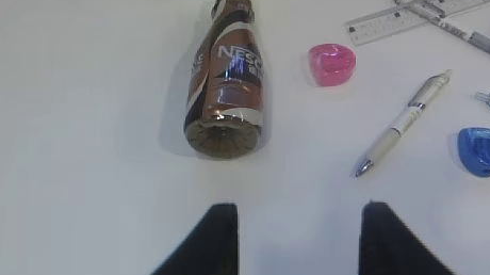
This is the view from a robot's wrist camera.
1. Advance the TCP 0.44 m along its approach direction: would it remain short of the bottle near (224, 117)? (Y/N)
N.
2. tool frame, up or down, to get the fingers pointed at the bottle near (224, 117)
Down.
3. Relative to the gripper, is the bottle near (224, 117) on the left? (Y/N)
Y.
